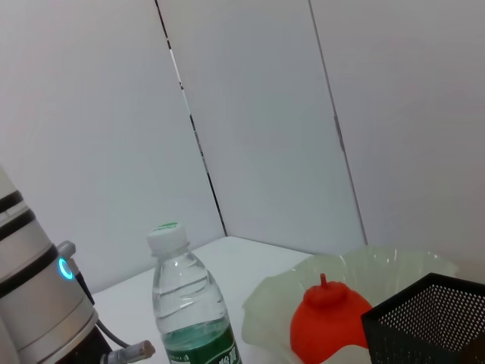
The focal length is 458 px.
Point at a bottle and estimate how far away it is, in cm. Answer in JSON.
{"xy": [189, 304], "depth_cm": 37.7}
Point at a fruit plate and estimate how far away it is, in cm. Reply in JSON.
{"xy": [395, 268], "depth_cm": 51.4}
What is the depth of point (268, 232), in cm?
82.5
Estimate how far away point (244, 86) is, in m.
0.728
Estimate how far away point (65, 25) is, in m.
0.800
